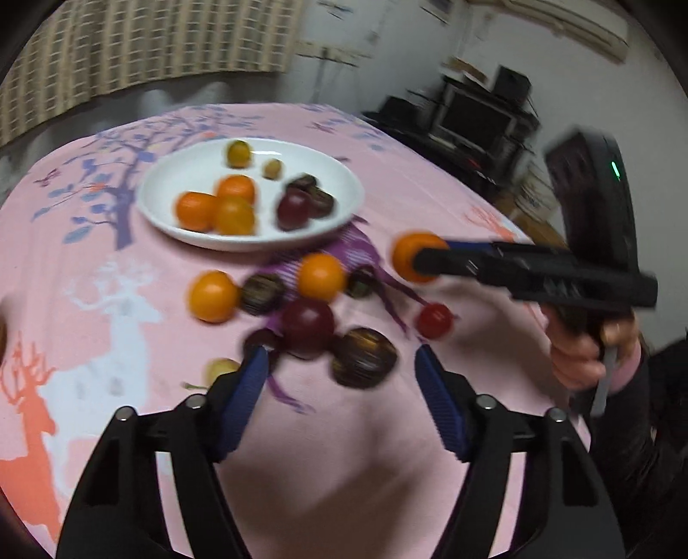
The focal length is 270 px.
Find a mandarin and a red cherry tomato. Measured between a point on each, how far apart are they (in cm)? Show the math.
Mandarin: at (406, 256), depth ~ 16.9 cm
Red cherry tomato: at (434, 320), depth ~ 19.5 cm
Offset across the image ~ 5.6 cm
Depth offset = 19.5 - 16.9 = 2.6 cm
Total distance = sqrt(offset across the image**2 + depth offset**2) = sqrt(5.6**2 + 2.6**2) = 6.2 cm
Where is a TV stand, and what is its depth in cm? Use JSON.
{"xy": [459, 159], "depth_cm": 96.0}
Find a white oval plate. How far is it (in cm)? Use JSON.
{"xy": [172, 180], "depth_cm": 25.8}
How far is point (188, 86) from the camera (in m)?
0.688
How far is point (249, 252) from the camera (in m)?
0.223
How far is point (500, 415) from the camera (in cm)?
6.1
